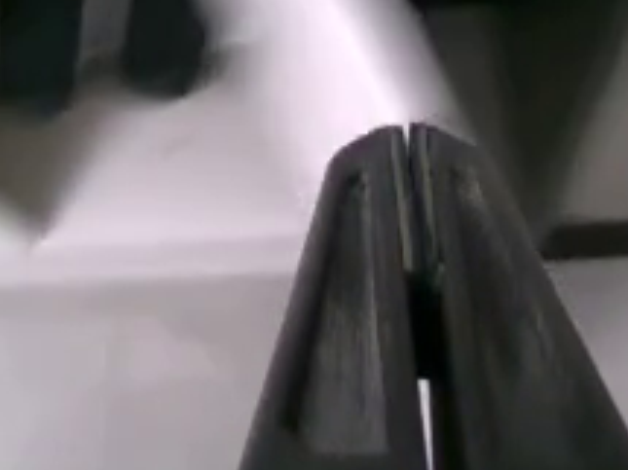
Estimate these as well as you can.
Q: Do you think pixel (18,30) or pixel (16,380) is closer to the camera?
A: pixel (18,30)
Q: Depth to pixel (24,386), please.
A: Estimated at 104.6 centimetres.
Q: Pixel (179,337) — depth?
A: The camera is 102.7 centimetres from pixel (179,337).
